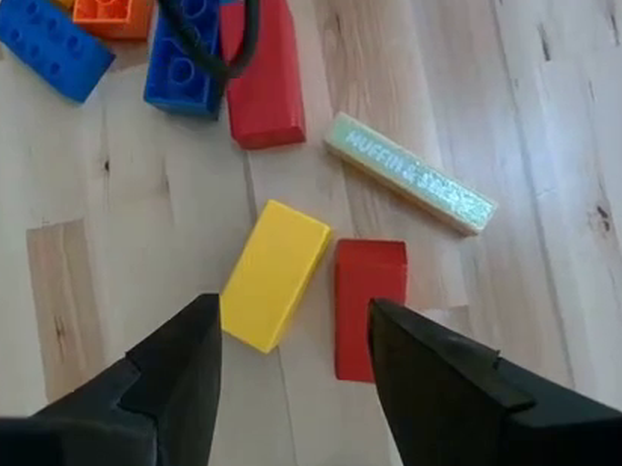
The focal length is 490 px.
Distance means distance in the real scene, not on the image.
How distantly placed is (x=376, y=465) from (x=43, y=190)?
0.721 ft

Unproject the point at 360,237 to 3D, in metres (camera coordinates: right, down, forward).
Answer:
(0.022, 0.002, 0.231)

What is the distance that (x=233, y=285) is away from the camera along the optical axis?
0.680 feet

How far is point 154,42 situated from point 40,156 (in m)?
0.095

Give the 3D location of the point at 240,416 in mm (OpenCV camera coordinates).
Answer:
(-34, 89, 236)

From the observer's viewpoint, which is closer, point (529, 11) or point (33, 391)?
point (529, 11)

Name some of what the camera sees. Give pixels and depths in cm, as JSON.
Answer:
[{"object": "long red block", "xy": [261, 70], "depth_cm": 20.8}, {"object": "pale tan bar", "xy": [409, 177], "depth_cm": 20.4}, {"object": "yellow block", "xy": [274, 276], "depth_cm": 20.5}]

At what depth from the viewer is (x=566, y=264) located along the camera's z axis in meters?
0.219

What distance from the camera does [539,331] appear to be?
0.219 meters

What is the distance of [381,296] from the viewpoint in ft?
0.694

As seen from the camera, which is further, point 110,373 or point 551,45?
point 551,45

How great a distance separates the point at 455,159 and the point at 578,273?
0.227 ft

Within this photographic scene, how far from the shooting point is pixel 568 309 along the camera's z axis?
21.8cm

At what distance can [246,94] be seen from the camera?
20.9 centimetres

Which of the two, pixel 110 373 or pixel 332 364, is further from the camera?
pixel 332 364

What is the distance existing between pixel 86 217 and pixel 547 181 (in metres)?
0.221

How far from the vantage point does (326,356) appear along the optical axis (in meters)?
0.231

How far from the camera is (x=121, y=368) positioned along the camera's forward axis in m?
0.068
